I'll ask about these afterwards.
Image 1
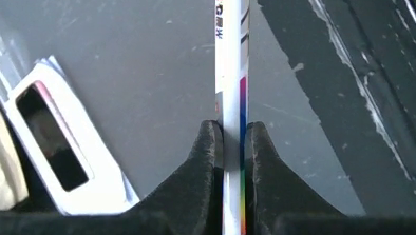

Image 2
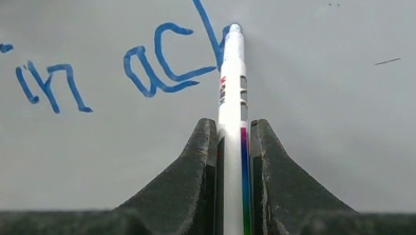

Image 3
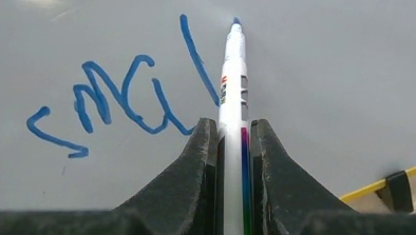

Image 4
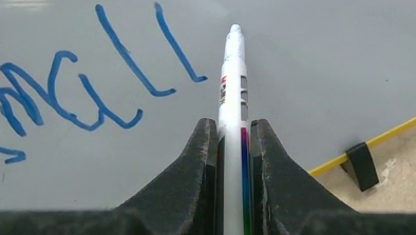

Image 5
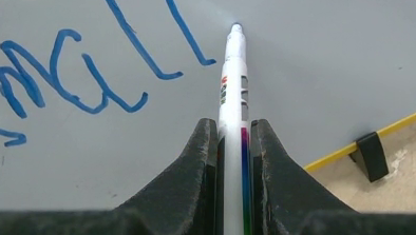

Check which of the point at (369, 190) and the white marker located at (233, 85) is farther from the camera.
the point at (369, 190)
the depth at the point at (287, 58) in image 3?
8.3 inches
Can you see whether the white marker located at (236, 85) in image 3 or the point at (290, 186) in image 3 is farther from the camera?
the white marker located at (236, 85) in image 3
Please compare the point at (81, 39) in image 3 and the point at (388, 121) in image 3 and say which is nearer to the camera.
the point at (81, 39) in image 3
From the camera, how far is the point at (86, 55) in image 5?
7.5 inches
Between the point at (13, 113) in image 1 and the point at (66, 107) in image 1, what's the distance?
5.1 inches
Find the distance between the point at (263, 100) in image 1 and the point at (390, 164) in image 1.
4.8 inches
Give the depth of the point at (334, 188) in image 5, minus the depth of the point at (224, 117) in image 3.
5.3 inches
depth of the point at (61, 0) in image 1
21.2 inches
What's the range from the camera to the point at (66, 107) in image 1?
23.5 inches
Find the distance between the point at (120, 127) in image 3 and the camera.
8.6 inches
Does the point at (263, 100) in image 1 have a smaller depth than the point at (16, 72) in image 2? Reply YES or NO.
NO
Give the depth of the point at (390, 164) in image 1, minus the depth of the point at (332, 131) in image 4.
4.2 inches
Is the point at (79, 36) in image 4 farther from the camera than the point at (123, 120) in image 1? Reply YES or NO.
NO
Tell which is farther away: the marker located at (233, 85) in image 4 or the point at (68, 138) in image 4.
the point at (68, 138) in image 4
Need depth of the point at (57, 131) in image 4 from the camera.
8.4 inches
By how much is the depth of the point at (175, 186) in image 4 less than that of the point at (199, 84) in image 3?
4.6 inches
